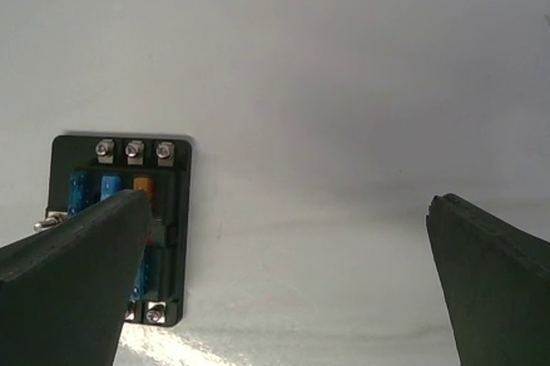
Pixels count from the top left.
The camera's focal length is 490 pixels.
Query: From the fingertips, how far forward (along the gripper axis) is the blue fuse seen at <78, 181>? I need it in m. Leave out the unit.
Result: 0.041
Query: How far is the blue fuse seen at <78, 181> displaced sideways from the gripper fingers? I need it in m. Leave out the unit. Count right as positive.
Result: -0.089
